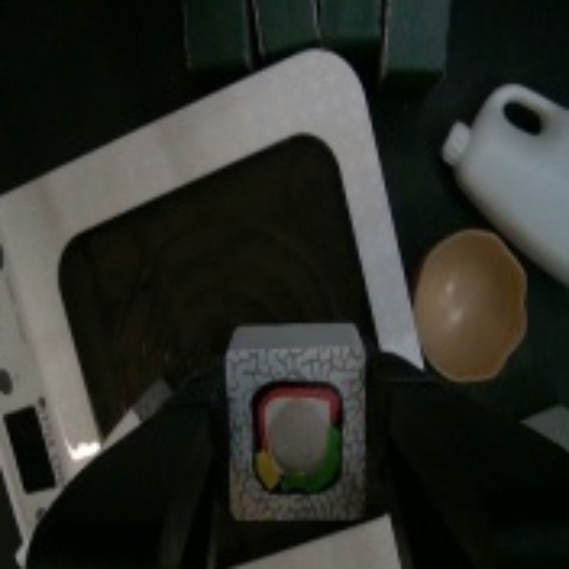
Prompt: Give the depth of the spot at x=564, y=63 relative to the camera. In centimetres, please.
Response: Its depth is about 19.9cm.

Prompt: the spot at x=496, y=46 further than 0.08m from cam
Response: yes

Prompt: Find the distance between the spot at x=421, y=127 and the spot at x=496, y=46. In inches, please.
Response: Straight line: 1.4in.

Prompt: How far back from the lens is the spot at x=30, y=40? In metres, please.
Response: Depth: 0.208m.

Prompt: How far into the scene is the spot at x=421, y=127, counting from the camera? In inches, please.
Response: 8.0in from the camera.

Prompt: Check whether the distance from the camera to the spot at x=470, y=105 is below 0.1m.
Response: no

